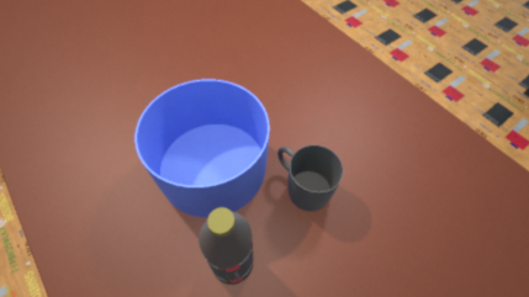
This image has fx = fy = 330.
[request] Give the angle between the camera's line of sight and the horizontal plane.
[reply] 58 degrees.
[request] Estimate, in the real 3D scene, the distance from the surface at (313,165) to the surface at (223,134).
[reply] 19 cm.
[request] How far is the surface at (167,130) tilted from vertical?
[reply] 2 degrees.
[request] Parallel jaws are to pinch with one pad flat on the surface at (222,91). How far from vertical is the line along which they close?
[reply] 89 degrees.
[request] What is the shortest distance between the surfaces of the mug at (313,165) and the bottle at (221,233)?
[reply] 11 cm.
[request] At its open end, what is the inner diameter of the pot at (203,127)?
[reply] 20 cm.
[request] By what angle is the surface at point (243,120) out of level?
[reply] 88 degrees.
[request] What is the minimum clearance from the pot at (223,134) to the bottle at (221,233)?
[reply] 4 cm.
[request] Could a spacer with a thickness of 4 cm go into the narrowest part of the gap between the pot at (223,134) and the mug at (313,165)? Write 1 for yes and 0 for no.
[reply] 0
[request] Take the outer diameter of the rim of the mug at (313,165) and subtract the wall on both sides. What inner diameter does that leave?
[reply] 9 cm.
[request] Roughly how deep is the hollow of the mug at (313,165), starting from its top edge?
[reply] 9 cm.
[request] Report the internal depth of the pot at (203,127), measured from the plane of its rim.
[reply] 13 cm.
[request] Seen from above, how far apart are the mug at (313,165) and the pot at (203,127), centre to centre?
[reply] 19 cm.
